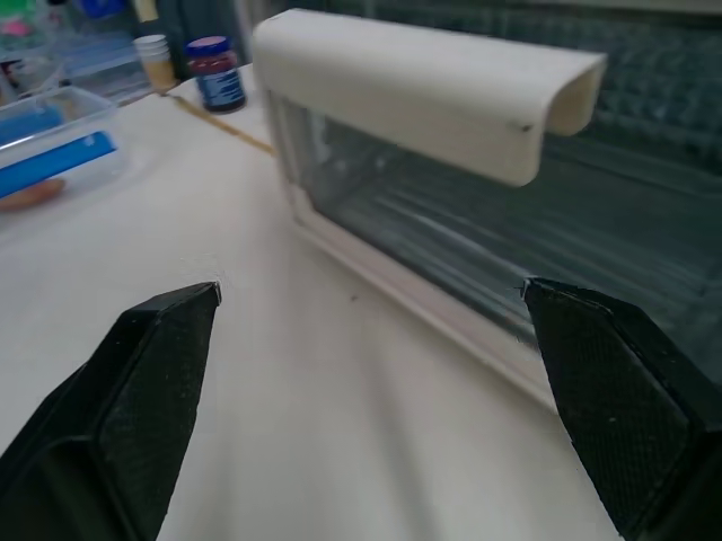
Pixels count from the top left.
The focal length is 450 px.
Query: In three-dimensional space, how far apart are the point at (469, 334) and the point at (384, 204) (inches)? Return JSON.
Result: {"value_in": 4.9}
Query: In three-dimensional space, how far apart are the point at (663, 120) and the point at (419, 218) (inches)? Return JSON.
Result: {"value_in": 6.2}
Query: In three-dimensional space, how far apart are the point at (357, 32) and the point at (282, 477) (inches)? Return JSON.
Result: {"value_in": 7.7}
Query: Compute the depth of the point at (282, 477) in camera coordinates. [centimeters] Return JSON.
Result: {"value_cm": 21.3}
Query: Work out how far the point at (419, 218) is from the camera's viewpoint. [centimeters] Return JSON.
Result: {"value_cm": 30.5}
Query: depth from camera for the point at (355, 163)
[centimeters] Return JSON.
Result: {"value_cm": 30.9}
